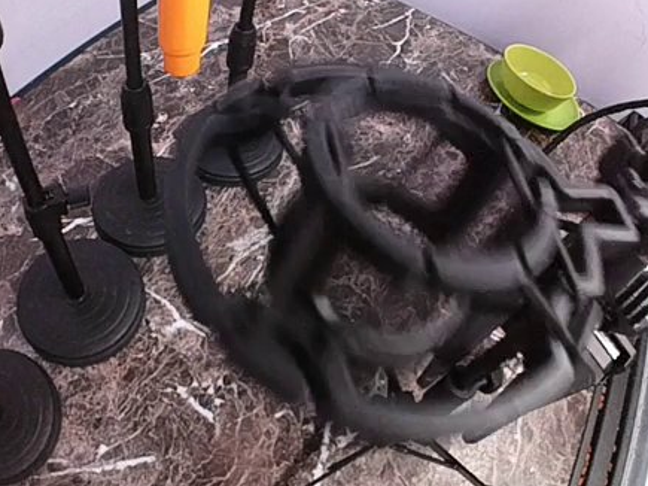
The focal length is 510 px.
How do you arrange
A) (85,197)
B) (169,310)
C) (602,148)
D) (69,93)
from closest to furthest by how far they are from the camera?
(85,197)
(169,310)
(69,93)
(602,148)

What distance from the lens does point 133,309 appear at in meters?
0.39

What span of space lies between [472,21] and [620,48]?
0.26m

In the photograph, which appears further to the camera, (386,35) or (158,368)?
(386,35)

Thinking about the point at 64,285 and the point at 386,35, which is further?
the point at 386,35

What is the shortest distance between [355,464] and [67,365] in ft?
0.79

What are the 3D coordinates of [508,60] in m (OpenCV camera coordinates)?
(0.244, -0.246, 0.625)

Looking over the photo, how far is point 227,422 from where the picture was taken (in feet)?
1.22

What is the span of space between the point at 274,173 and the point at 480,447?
0.33 meters

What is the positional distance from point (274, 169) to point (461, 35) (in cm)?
43.5

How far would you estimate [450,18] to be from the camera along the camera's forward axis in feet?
2.71

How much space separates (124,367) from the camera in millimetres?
378

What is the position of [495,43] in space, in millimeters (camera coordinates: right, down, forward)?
(296, -352, 818)

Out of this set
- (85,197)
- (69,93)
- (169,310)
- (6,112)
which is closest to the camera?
(6,112)

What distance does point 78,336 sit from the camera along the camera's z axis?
0.37m

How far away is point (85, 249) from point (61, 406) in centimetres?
13.4

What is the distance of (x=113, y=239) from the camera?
1.393ft

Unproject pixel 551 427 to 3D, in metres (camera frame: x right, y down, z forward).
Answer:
(0.208, 0.166, 0.413)

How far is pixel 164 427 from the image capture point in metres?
0.36

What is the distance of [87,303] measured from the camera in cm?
38.3

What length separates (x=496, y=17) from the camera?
78.1 centimetres

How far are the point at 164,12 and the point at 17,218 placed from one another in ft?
0.90
